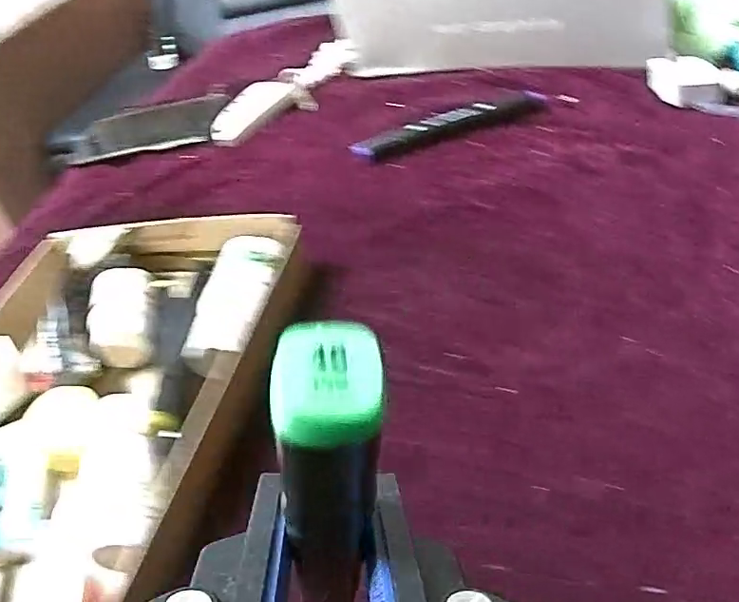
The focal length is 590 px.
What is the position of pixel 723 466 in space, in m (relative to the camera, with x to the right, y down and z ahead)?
(0.146, 0.063, 0.201)

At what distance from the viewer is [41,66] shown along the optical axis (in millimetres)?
1274

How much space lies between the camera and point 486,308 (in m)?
0.292

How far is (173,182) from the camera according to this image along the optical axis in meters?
0.467

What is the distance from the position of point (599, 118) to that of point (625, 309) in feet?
0.626

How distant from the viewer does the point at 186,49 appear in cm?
152.4

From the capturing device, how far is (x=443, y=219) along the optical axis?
1.148ft

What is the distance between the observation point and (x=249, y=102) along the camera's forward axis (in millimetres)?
501

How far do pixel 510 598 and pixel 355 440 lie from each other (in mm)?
157

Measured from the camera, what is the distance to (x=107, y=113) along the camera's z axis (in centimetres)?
132.5

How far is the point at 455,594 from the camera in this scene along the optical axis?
0.253 ft

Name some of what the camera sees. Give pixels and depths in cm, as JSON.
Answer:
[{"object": "green-capped marker", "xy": [326, 417], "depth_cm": 6.9}]

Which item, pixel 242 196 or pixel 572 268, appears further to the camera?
pixel 242 196

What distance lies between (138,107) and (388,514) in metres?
0.633

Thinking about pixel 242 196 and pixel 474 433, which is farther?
pixel 242 196

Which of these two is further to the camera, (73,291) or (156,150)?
(156,150)

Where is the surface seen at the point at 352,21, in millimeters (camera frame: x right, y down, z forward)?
(-11, -246, 477)

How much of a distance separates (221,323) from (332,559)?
0.199 metres
